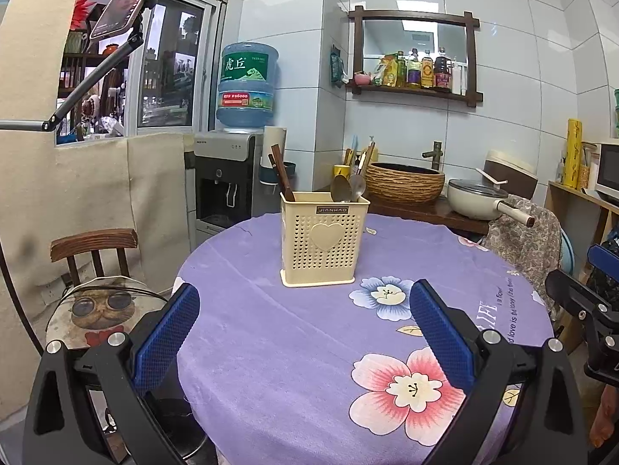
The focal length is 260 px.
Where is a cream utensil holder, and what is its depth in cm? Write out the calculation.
Position in the image: (322, 243)
Edges: (324, 285), (325, 192)
Span in pixels = √((325 - 324)² + (285 - 192)²) = 93 px
Physical span ≈ 16.8 cm
Depth = focal length × physical span / span in pixels = 260 × 16.8 / 93 = 47.0 cm
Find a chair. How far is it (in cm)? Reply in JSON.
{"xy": [95, 250], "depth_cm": 50.2}
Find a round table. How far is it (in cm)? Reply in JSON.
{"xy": [289, 348], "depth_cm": 30.2}
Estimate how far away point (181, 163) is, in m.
1.08
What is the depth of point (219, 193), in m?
1.13
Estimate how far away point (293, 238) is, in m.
0.42
